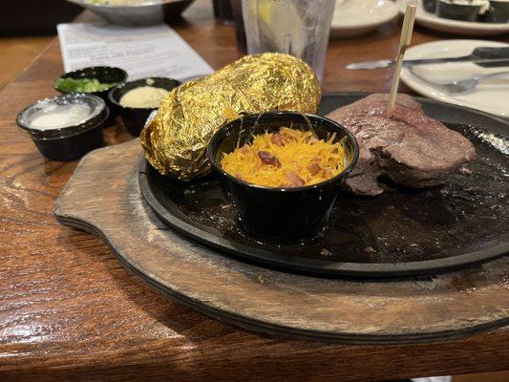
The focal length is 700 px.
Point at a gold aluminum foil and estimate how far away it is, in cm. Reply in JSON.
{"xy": [221, 107], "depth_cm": 41.7}
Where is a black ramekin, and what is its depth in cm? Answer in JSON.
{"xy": [280, 201], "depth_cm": 35.4}
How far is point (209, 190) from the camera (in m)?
0.417
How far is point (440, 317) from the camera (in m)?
0.327
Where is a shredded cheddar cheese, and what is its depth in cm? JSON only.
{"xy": [286, 159], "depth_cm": 37.9}
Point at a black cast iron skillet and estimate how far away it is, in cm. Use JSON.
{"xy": [368, 220], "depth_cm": 39.0}
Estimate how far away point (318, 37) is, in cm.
54.3
